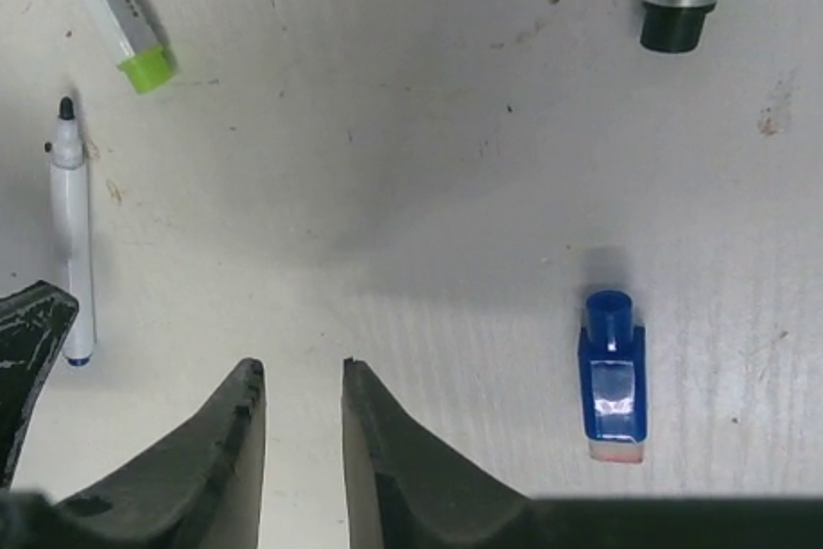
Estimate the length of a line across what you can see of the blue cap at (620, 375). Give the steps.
Actual span ≈ 1.2 cm
Edges: (580, 377), (644, 375)
Span in the image = √((644 − 580)² + (377 − 375)²) = 64 px
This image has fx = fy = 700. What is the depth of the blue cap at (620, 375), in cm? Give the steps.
Distance = focal length × actual span / span in the image = 700 × 1.2 / 64 = 13.1 cm
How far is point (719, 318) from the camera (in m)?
0.139
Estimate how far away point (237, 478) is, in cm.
9.0
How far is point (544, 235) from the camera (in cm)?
14.4
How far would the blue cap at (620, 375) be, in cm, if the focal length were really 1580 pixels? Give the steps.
Distance = focal length × actual span / span in the image = 1580 × 1.2 / 64 = 29.6 cm
